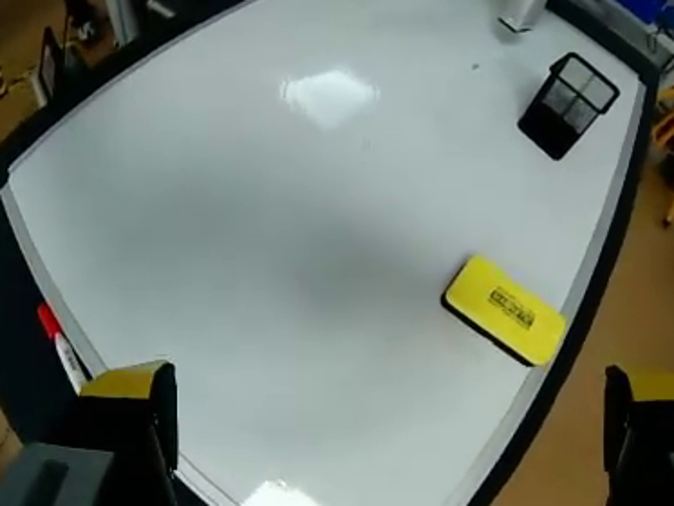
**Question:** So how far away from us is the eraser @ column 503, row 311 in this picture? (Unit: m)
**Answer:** 0.294m

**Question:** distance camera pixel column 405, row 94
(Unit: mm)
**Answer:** 413mm

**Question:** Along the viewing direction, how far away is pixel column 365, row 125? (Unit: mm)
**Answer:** 390mm

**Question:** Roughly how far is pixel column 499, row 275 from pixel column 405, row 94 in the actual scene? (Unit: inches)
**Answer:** 9.4in

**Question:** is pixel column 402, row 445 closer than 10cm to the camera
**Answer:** nope

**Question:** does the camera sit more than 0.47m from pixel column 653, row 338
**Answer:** yep

